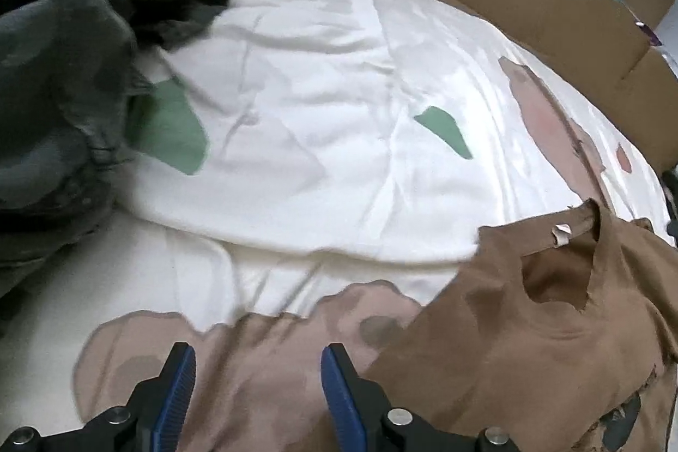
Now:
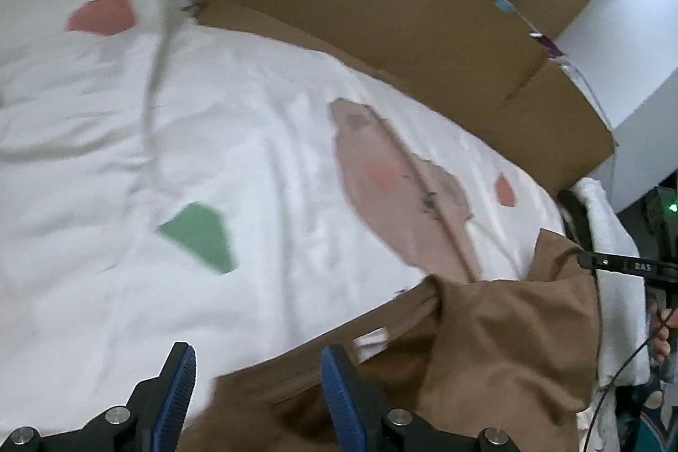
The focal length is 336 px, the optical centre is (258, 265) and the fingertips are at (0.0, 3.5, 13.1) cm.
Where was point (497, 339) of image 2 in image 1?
[631, 268]
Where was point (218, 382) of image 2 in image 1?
[486, 229]
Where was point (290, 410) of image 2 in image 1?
[525, 266]
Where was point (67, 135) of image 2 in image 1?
[321, 35]
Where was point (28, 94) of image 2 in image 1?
[270, 0]
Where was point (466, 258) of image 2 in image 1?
[605, 197]
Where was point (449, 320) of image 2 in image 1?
[604, 237]
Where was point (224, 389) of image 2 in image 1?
[491, 235]
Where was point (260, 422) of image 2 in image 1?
[514, 267]
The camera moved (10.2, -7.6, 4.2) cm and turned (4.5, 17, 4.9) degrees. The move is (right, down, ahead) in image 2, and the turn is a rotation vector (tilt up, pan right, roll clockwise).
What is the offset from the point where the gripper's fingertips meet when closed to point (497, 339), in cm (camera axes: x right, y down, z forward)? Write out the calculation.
Same point in image 1: (631, 268)
Lens distortion: too large to triangulate
Depth ≈ 23.4 cm
Right of the camera ≈ 21.0 cm
Down from the camera ≈ 6.5 cm
Offset = (right, down, depth) - fingertips = (21.0, 6.5, 23.4) - (0.0, 3.5, 13.1) = (21.0, 3.0, 10.3) cm
Is that point where the fingertips would close? no
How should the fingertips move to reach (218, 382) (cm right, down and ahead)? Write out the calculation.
Same point in image 1: (486, 229)
Lens distortion: too large to triangulate
Depth ≈ 16.6 cm
Right of the camera ≈ -2.1 cm
Down from the camera ≈ 6.0 cm
Offset = (right, down, depth) - fingertips = (-2.1, 6.0, 16.6) - (0.0, 3.5, 13.1) = (-2.1, 2.5, 3.5) cm
Is that point where the fingertips would close? no
